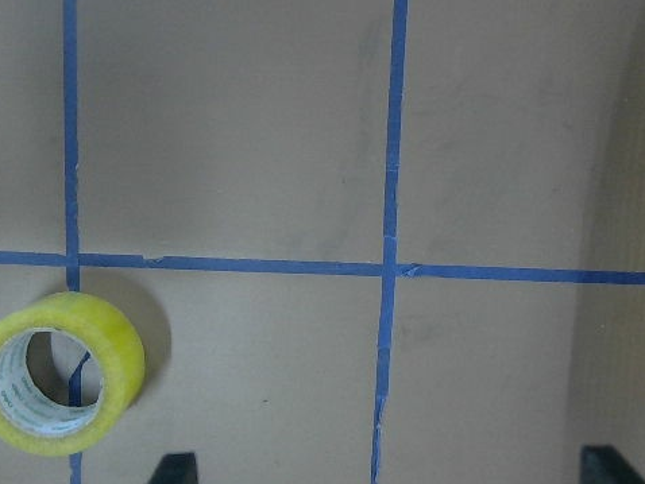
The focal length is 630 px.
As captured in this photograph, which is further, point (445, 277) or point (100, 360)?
point (445, 277)

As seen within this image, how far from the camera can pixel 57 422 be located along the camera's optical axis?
0.477 m

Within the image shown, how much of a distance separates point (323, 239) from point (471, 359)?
0.493 feet

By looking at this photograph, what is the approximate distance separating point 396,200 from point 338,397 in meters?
0.162

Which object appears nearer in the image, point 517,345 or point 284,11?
point 284,11

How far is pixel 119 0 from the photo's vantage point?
18.08 inches

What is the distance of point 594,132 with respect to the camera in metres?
0.462

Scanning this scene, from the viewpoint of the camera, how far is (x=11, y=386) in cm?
47.4

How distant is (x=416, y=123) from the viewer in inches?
18.32

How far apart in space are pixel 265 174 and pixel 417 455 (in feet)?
0.832

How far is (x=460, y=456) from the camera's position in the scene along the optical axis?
1.642 ft

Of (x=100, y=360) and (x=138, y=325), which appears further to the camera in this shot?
(x=138, y=325)

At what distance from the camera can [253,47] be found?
18.15 inches

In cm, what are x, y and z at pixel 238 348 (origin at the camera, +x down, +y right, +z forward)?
(8.4, -6.6, 49.4)

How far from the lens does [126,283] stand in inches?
19.31

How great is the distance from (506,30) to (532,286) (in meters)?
0.193

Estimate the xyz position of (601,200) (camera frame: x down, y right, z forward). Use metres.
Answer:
(-0.032, 0.211, 0.469)

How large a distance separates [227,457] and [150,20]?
0.343 m

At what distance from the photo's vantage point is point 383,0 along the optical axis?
1.487ft

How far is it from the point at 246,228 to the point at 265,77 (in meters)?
0.114

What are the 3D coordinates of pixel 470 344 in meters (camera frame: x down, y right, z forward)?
(0.080, 0.116, 0.488)
